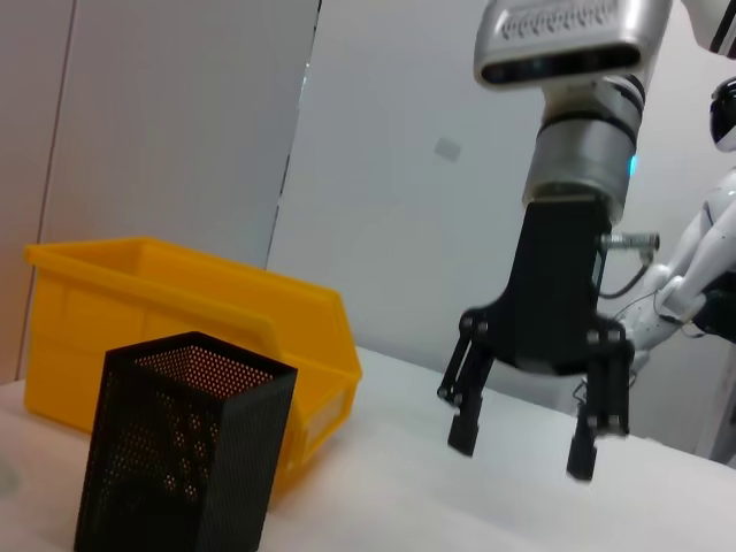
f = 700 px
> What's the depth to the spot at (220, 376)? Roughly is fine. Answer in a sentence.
The distance between the lens and the spot at (220, 376) is 41 centimeters.
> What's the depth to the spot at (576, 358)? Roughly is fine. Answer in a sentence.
The distance between the lens and the spot at (576, 358) is 37 centimeters.
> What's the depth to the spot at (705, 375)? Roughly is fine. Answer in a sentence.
The distance between the lens and the spot at (705, 375) is 241 centimeters.
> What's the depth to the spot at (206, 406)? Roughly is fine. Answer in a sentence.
The distance between the lens and the spot at (206, 406) is 33 centimeters.
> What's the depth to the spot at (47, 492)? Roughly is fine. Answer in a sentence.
The distance between the lens and the spot at (47, 492) is 41 centimeters.
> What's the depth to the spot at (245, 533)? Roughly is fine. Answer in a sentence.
The distance between the lens and the spot at (245, 533) is 38 centimeters.
